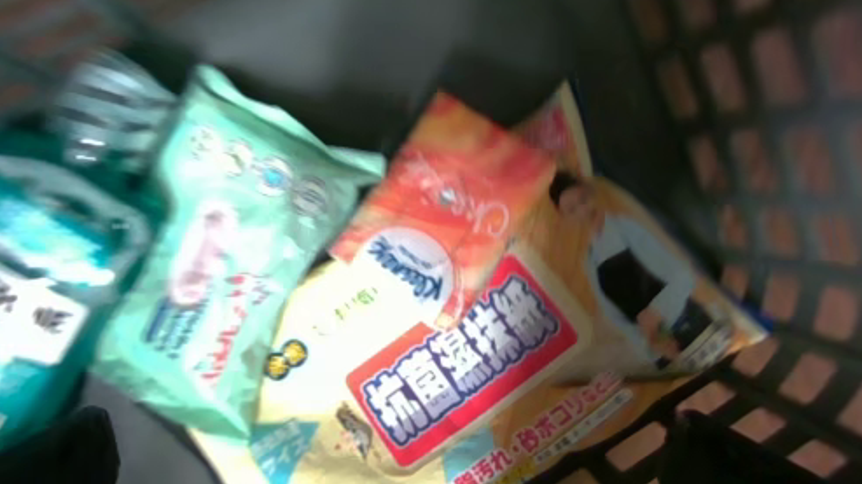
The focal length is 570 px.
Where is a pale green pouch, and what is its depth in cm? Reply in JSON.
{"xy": [259, 186], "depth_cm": 20.4}
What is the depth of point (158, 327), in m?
0.210
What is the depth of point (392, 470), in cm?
20.7
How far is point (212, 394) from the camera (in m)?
0.211
